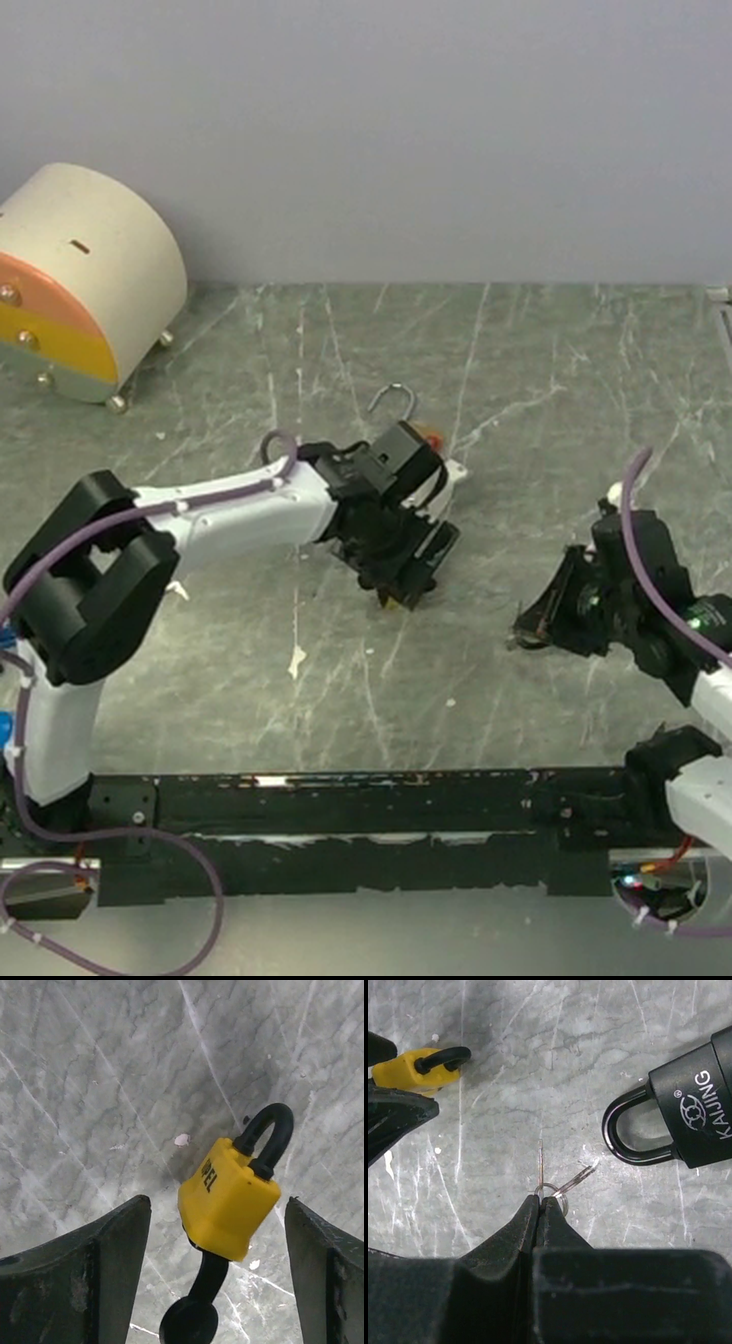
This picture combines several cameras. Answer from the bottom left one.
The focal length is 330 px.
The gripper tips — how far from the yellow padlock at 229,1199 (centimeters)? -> 2.8
